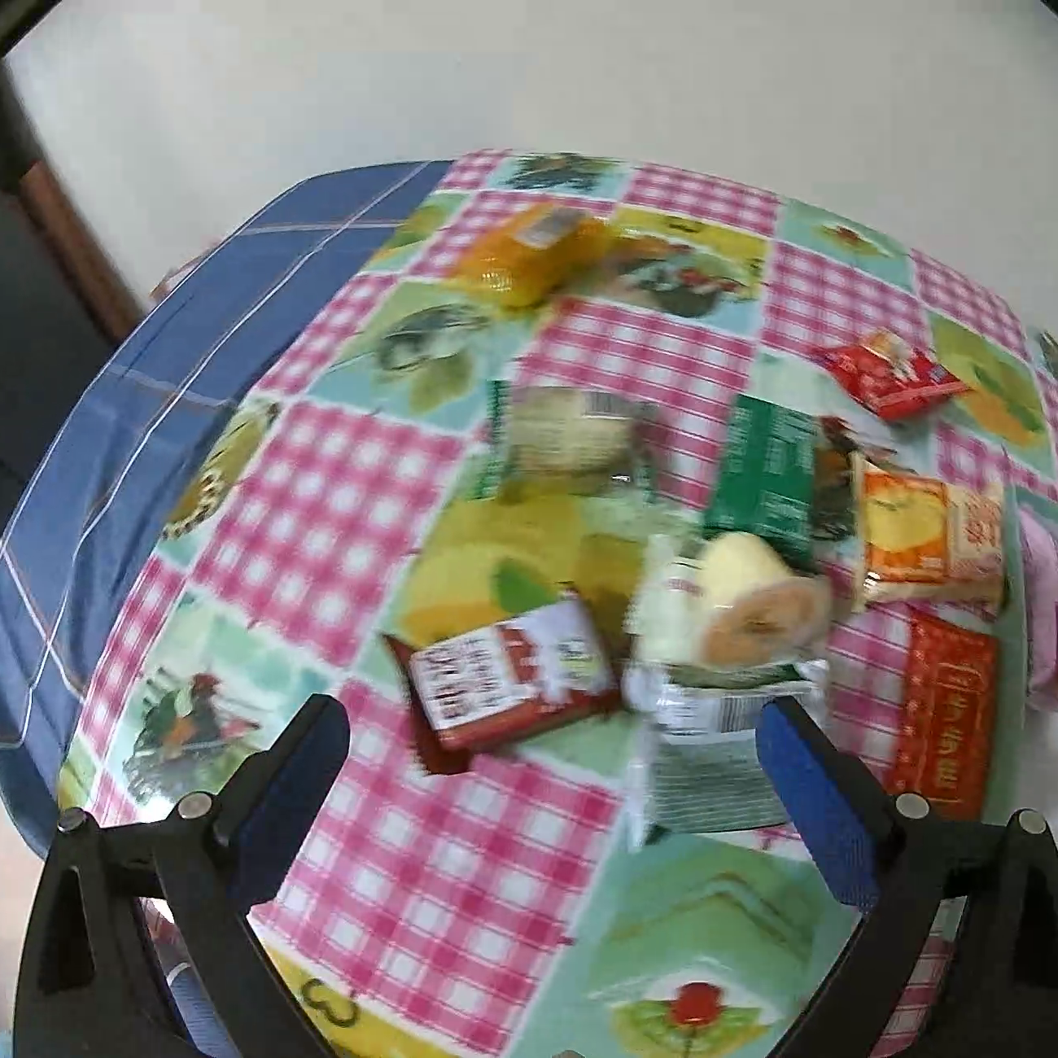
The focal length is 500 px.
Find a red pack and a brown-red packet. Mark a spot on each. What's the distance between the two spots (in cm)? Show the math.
Red pack: at (898, 380), depth ≈ 19.4 cm
Brown-red packet: at (486, 688), depth ≈ 16.6 cm
Difference in the image plane ≈ 23.7 cm
Depth difference = 19.4 - 16.6 = 2.8 cm
Distance = √(difference in the image plane² + depth difference²) = √(23.7² + 2.8²) = 23.9 cm
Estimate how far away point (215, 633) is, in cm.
20.6
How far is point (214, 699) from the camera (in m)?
0.191
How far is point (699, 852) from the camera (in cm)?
15.6
